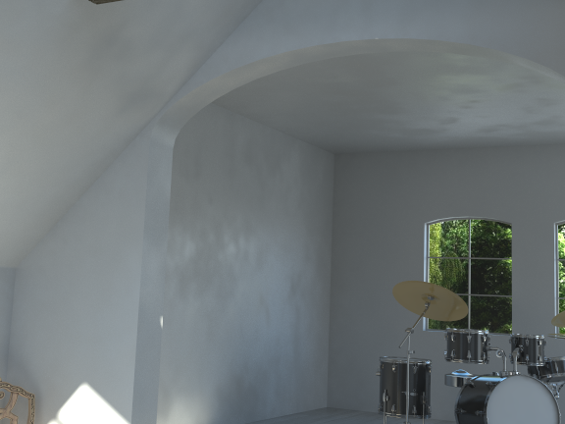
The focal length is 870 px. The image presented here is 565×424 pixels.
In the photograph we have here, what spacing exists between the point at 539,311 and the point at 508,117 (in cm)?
228

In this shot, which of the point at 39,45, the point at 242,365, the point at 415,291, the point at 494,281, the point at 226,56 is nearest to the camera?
the point at 39,45

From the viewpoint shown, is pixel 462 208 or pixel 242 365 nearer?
pixel 242 365

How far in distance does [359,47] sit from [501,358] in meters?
5.39

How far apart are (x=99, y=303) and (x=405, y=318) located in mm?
5164

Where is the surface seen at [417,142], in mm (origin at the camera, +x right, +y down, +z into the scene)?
(1464, -756, 9514)

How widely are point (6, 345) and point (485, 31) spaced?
140 inches

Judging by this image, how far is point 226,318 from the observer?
8.15 metres

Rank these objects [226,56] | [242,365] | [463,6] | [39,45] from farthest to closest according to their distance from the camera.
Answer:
[242,365]
[226,56]
[463,6]
[39,45]

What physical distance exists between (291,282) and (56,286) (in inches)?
164

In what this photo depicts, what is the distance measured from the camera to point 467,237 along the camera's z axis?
975 centimetres

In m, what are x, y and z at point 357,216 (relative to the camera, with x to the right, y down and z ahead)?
(0.87, 0.05, 10.24)

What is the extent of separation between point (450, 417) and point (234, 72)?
18.6 ft

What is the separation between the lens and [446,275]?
32.2 feet

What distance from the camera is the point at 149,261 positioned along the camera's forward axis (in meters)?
5.34

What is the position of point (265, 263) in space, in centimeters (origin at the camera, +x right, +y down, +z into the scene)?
(-18, 52, 886)

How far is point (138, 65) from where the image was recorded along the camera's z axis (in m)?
4.85

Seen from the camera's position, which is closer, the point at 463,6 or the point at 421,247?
the point at 463,6

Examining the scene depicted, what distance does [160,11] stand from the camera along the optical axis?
4600mm

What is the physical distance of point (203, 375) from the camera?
779cm

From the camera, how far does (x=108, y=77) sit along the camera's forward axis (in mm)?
4763

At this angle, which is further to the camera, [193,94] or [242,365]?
[242,365]

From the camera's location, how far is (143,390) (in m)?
5.28
